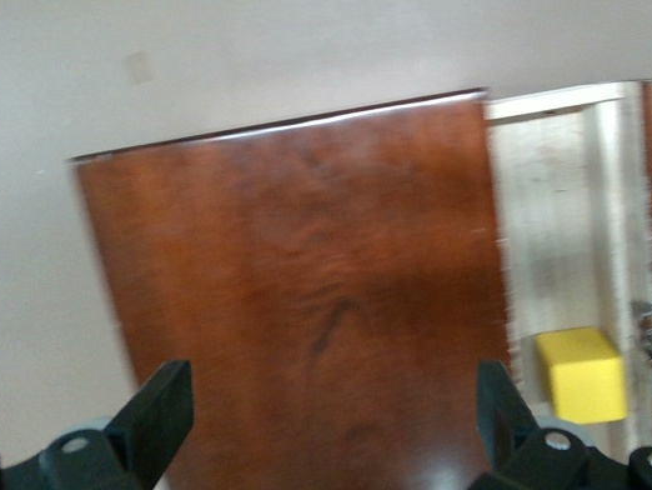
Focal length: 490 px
> Estimate the yellow block's real width, not how big it looks in the image. [centimetres] Just the number.
5.5
